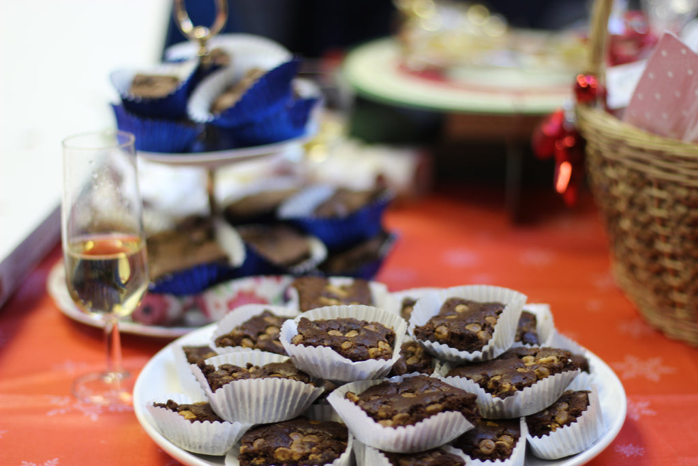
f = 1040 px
Operator: Range to the champagne flute? [inches]
Robot: around 24.9 inches
Operator: Range to the blue foil cupcake liner at (335, 226)? [inches]
Robot: around 30.8 inches
Operator: Range to the chocolate brownie at (413, 400)? [inches]
Robot: around 21.3 inches
Operator: Range to the white paper cupcake liner at (400, 434)? [inches]
Robot: around 20.9 inches
Operator: Range to the white plate at (226, 154)? [inches]
Robot: around 28.7 inches
Operator: Range to pixel (454, 202)? [inches]
Robot: around 39.7 inches
Operator: What's the depth to pixel (238, 247)? [inches]
Robot: around 29.9 inches
Operator: Who's closer to the camera, pixel (686, 377) or pixel (302, 353)?
Robot: pixel (302, 353)
